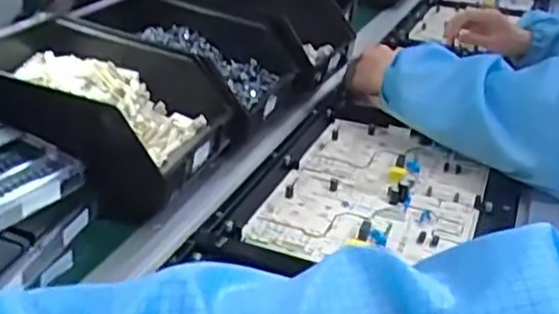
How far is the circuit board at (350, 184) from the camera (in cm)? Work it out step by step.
Edges: (257, 208), (474, 234)
Actual size ≈ 23.0 cm
Apparent size = √((474 − 257)² + (234 − 208)²) = 219 px
Focal length ≈ 640 px
Depth = focal length × actual size ÷ apparent size = 640 × 23.0 ÷ 219 = 67.2 cm
